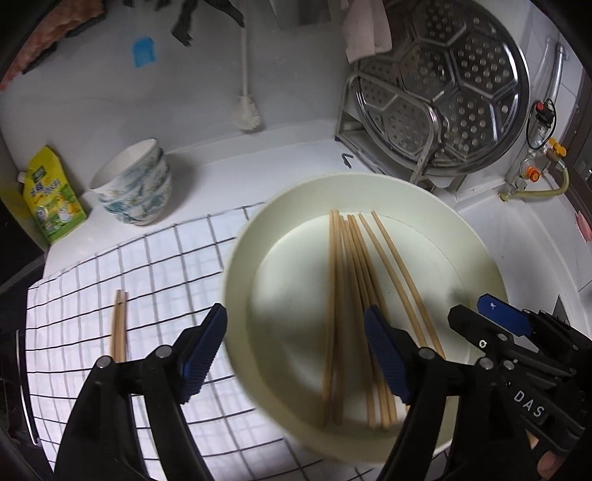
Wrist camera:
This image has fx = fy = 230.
[request] Can you tell if the white brush at 246,111 is closer to the camera than the checked cloth at 148,266?
A) No
B) Yes
[reply] A
[request] Where along the depth axis is the large cream plate at 473,259, counting from the camera?
A) 21.6 cm
B) 38.7 cm
[reply] A
[request] which of the rack at 444,96 and pixel 460,326 does the camera see from farther away
A) pixel 460,326
B) the rack at 444,96
[reply] B
[request] Tell me if pixel 392,236 is nearer to the camera than 10 cm.
A) Yes
B) No
[reply] B
[request] Does pixel 378,289 fall at a range of less than 51 cm from the camera?
A) No
B) Yes
[reply] B
[request] Let me know whether pixel 178,141 is farther from the camera than 80 cm.
A) Yes
B) No
[reply] B
[request] Distance of pixel 345,166 from the lens?
A) 58.4 cm
B) 86.8 cm
C) 39.3 cm
[reply] C
